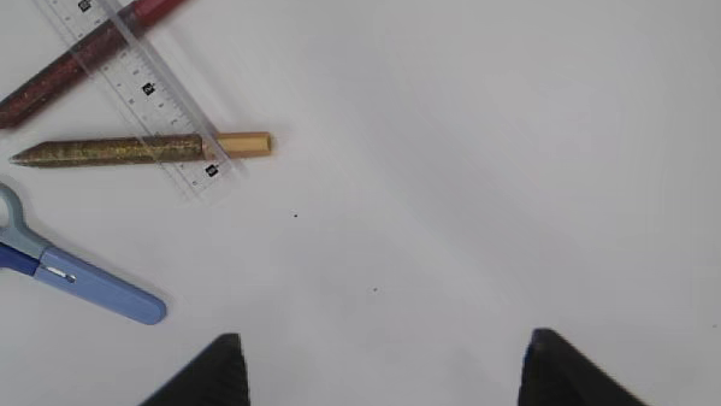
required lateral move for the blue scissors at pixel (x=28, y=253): Left
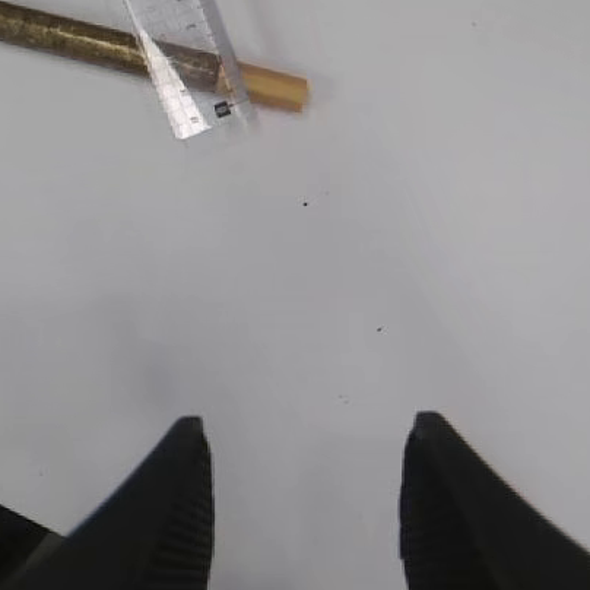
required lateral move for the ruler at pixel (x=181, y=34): Left
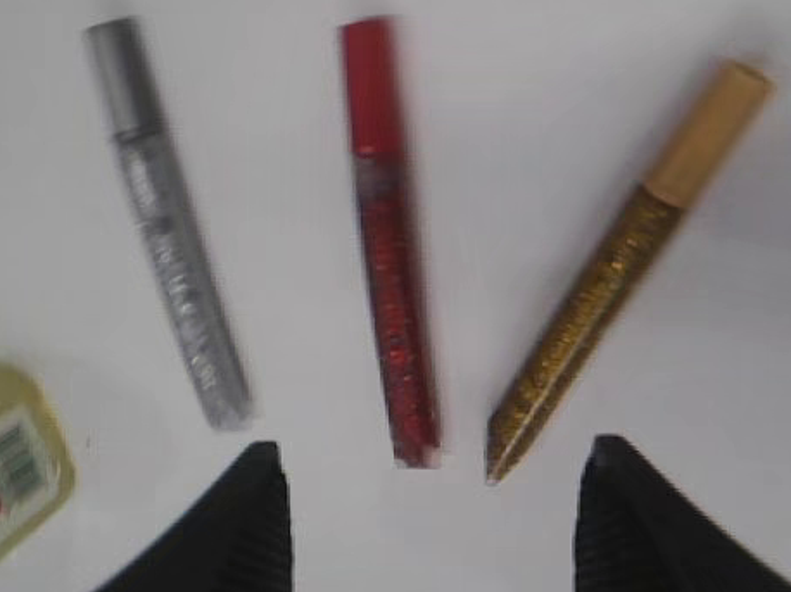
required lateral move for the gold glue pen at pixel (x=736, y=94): Right
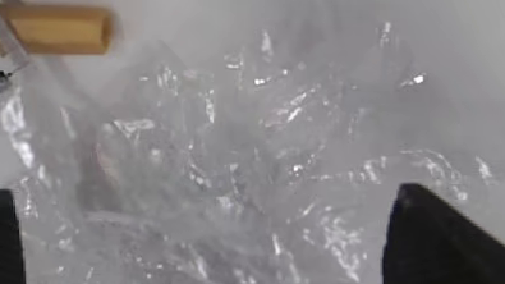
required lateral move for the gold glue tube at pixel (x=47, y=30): Left
